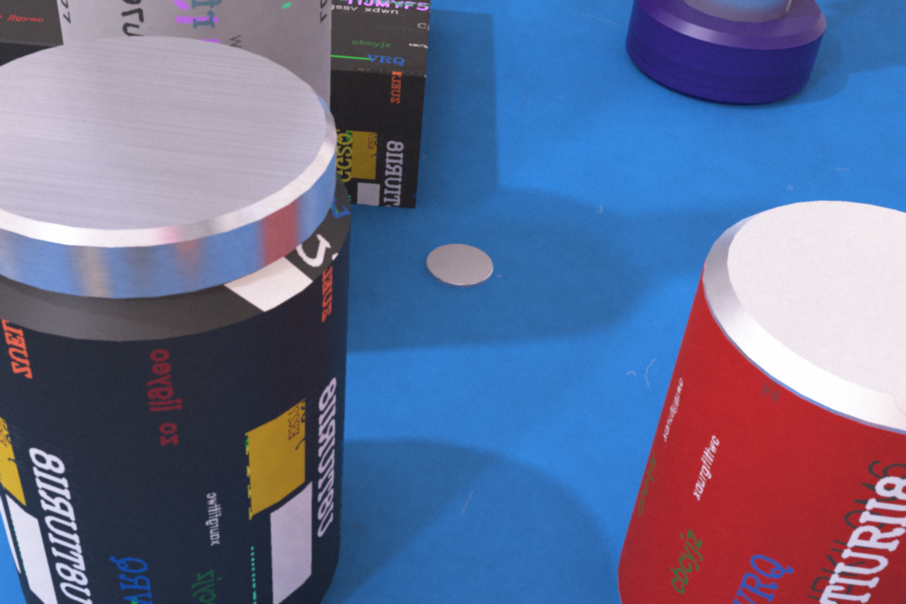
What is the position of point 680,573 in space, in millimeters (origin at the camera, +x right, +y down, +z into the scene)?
(53, 63, 256)

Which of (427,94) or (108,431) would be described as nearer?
(108,431)

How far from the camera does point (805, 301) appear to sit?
0.731 ft

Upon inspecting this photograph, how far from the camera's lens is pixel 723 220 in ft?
1.450

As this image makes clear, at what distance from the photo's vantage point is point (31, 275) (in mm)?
189

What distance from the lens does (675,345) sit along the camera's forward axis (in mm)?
379

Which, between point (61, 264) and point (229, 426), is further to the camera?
point (229, 426)

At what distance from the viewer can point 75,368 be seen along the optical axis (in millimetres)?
196

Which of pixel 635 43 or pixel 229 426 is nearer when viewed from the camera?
pixel 229 426

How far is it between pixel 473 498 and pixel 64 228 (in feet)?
0.550

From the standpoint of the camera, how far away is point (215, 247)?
0.190 metres

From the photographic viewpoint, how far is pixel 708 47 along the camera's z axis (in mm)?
498

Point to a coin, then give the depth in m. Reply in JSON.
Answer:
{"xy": [459, 266], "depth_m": 0.400}

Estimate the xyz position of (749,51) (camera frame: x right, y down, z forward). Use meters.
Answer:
(0.133, -0.113, 0.496)

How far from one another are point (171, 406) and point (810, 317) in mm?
125

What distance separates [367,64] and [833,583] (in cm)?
24.5

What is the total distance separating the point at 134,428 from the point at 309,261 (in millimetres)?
45

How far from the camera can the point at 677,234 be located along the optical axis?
431 millimetres
